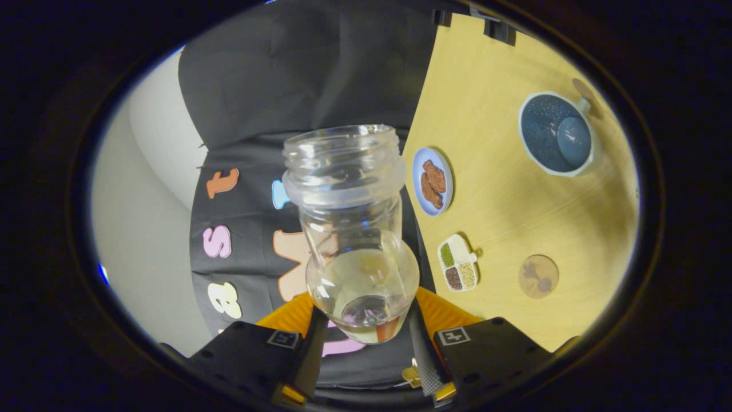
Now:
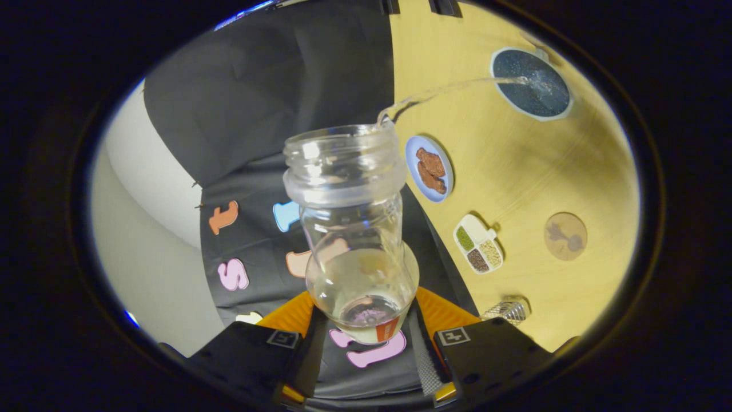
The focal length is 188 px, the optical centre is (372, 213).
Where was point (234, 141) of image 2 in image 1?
[252, 112]
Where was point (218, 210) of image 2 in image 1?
[218, 175]
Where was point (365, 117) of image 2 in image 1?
[383, 116]
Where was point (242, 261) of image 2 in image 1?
[230, 229]
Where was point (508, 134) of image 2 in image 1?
[516, 170]
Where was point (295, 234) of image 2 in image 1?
[288, 214]
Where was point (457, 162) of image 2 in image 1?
[459, 183]
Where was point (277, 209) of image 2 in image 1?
[275, 185]
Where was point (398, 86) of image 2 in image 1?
[424, 95]
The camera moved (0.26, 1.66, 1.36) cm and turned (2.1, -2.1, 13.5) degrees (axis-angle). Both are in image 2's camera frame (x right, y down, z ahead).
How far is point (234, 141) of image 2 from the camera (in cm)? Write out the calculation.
Same point in image 1: (252, 112)
Lens distortion: too large to triangulate
Depth ≈ 64.5 cm
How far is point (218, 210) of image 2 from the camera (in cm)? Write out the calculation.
Same point in image 1: (218, 175)
Lens distortion: too large to triangulate
Depth ≈ 77.4 cm
